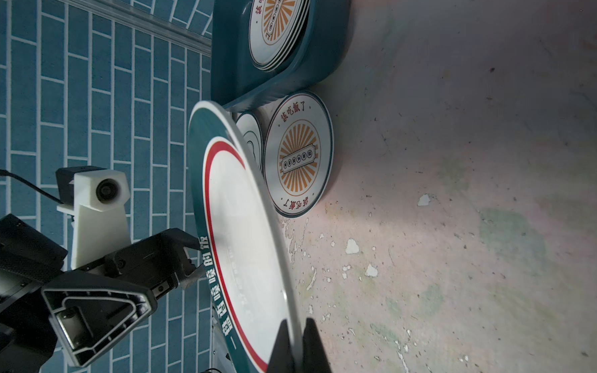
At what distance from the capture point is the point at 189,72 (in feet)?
2.22

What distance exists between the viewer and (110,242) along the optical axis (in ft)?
0.66

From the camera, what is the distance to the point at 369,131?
0.27 meters

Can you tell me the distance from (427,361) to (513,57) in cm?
24.7

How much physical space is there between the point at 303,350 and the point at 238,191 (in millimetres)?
92

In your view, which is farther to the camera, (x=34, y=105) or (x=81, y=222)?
(x=34, y=105)

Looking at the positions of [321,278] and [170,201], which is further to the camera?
[170,201]

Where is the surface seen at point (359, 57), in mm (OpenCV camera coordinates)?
(73, -145, 285)

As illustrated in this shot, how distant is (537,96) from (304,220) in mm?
270

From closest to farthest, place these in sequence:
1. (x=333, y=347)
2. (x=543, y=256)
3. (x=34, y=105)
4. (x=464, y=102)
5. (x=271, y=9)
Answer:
(x=543, y=256) → (x=464, y=102) → (x=333, y=347) → (x=271, y=9) → (x=34, y=105)

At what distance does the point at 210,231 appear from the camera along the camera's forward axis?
7.51 inches

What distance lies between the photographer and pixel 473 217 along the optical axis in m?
0.18

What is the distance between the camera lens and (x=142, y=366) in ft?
1.89

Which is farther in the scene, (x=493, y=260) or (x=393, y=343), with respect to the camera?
(x=393, y=343)

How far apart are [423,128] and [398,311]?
0.568ft

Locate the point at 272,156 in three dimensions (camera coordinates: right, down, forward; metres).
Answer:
(-0.049, -0.051, 0.426)

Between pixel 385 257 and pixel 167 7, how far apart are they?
72.2 cm

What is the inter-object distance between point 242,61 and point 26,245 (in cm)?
45.9

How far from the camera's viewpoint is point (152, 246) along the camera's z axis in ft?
0.71

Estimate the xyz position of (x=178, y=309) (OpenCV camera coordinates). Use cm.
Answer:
(-35.1, 33.7, 63.3)

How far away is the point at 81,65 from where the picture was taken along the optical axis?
534 mm

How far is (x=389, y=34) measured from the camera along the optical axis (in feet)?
0.84

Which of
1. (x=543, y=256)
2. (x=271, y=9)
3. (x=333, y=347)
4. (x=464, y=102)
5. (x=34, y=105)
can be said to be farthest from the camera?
(x=34, y=105)
